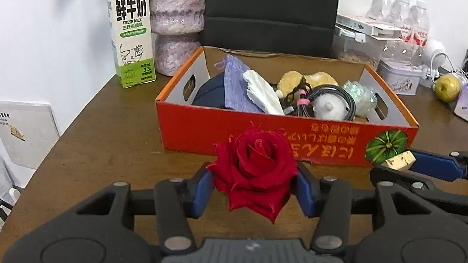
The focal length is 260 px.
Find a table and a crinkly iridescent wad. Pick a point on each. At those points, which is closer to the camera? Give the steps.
Table: at (101, 137), depth ~ 32.5 cm
Crinkly iridescent wad: at (359, 93), depth ~ 39.5 cm
Comparison: 32.5 < 39.5
Closer to the camera: table
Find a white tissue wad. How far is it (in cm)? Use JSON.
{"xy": [262, 91], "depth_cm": 36.0}
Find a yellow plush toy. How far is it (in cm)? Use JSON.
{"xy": [291, 81], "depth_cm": 41.8}
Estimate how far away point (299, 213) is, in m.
0.246
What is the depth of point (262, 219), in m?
0.238
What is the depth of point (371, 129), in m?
0.278
